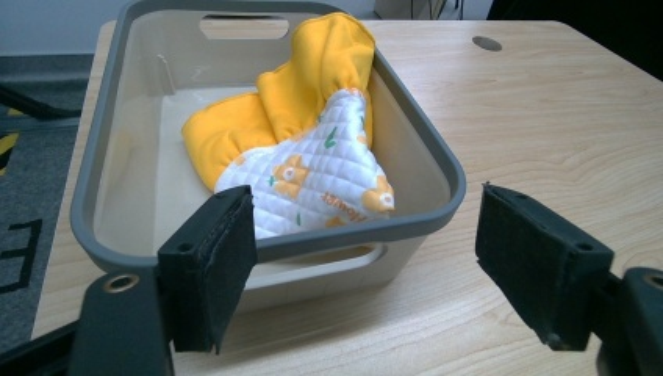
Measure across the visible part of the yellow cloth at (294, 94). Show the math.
True size ≈ 15.5 cm
Edges: (183, 127), (370, 73)
Size in pixels = √((370 - 183)² + (127 - 73)²) = 195 px
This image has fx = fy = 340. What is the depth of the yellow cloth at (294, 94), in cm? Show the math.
Distance = focal length · true size / size in pixels = 340 · 15.5 / 195 = 27.0 cm
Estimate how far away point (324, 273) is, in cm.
18.1
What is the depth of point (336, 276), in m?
0.190
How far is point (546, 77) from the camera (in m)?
0.490
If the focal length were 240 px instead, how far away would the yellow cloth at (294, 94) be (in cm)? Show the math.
Distance = focal length · true size / size in pixels = 240 · 15.5 / 195 = 19.1 cm
